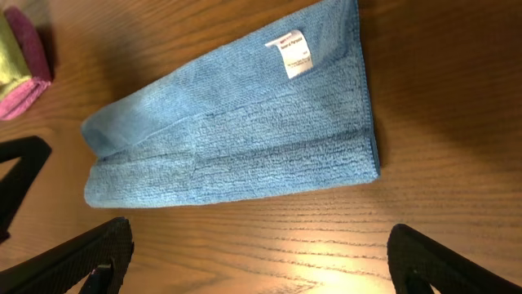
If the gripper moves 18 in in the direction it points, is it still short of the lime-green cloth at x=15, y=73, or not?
No.
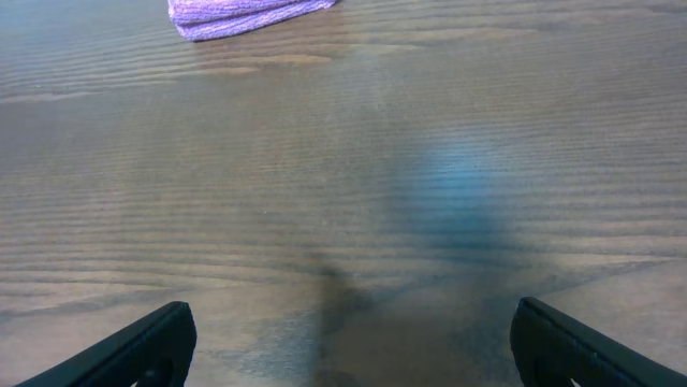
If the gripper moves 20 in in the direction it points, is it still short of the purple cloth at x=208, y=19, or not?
No.
